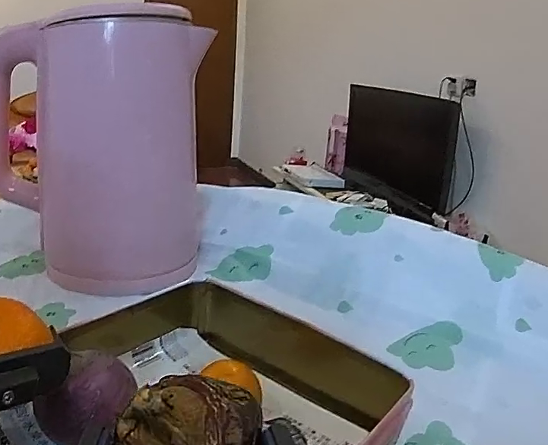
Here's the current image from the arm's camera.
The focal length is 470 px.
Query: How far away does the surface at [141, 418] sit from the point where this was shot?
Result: Around 10.5 centimetres.
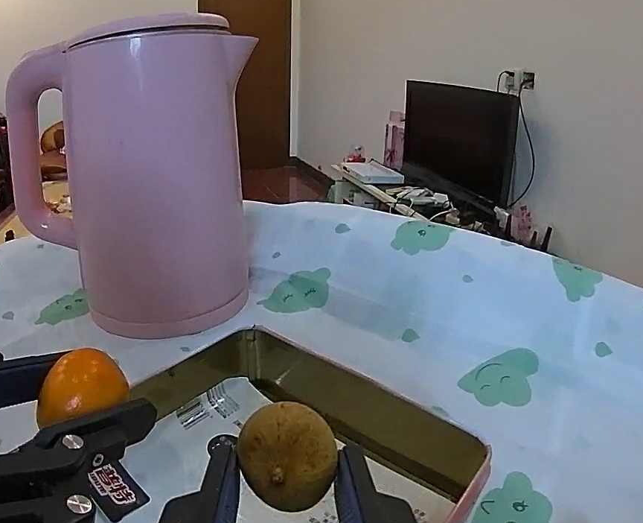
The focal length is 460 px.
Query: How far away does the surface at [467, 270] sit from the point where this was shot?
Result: Around 34.8 centimetres.
